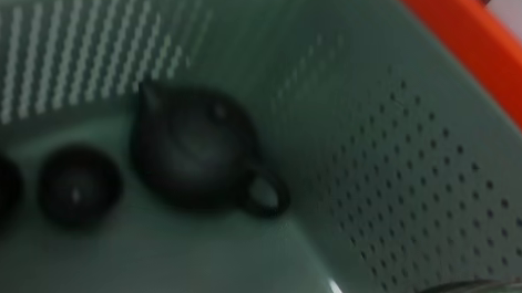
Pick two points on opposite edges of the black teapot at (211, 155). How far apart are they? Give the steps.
Physical size ≈ 6.8 cm
Edges: (204, 208), (221, 94)
Size in pixels = √((221 − 204)² + (208 − 94)²) = 115 px
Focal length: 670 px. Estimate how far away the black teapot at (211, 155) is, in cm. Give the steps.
Depth = focal length × physical size / size in pixels = 670 × 6.8 / 115 = 39.6 cm
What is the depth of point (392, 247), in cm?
35.9
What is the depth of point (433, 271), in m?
0.340
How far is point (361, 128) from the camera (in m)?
0.359
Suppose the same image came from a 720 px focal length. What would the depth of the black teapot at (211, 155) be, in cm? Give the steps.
Depth = focal length × physical size / size in pixels = 720 × 6.8 / 115 = 42.6 cm
